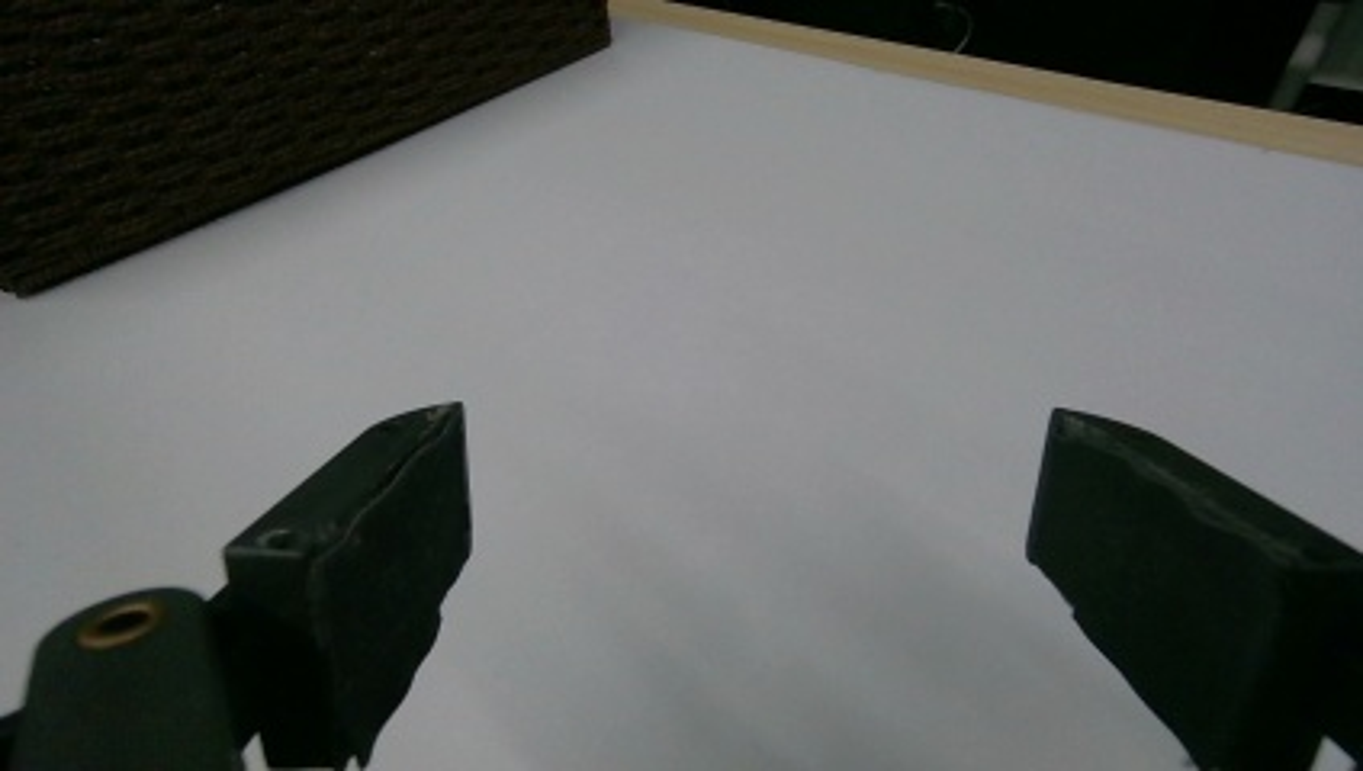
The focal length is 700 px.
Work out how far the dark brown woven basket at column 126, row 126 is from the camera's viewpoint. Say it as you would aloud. Thirty-two centimetres.
